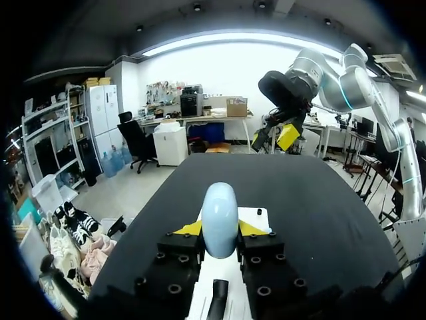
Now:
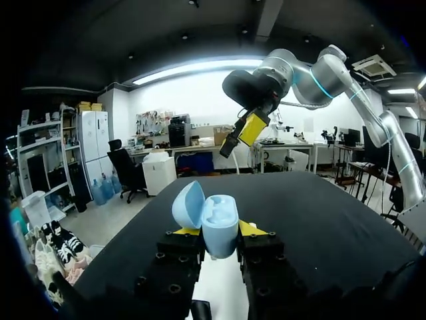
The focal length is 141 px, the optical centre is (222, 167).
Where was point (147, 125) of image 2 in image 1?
[158, 95]
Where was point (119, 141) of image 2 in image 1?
[129, 113]
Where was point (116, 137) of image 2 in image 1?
[126, 108]
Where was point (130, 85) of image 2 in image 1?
[140, 57]
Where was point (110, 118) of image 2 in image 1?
[119, 90]
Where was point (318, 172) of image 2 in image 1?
[328, 154]
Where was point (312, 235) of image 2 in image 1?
[314, 226]
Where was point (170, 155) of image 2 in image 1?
[182, 124]
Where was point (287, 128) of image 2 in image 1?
hidden
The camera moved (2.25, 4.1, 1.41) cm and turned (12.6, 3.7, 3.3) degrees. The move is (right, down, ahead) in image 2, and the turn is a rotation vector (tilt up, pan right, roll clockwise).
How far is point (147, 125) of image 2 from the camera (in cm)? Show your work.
In image 1: (158, 95)
Lens distortion: too large to triangulate
Depth by eye ≈ 306.2 cm
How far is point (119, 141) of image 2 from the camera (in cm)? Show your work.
In image 1: (129, 113)
Lens distortion: too large to triangulate
Depth by eye ≈ 169.9 cm
